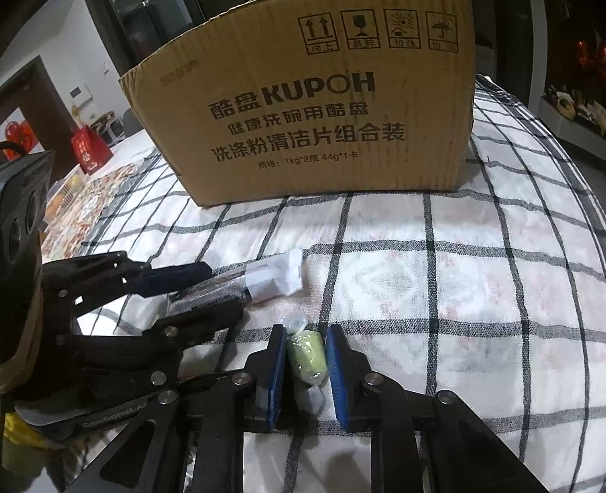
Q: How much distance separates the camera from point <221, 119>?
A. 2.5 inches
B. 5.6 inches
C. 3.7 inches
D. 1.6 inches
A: B
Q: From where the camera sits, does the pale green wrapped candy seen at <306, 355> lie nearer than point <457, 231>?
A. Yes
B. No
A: A
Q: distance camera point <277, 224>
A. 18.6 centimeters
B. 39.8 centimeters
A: A
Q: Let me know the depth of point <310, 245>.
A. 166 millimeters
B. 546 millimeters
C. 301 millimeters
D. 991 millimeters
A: A
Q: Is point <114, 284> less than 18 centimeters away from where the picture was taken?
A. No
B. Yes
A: B
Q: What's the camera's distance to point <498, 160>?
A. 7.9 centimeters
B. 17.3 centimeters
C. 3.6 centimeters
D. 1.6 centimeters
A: B
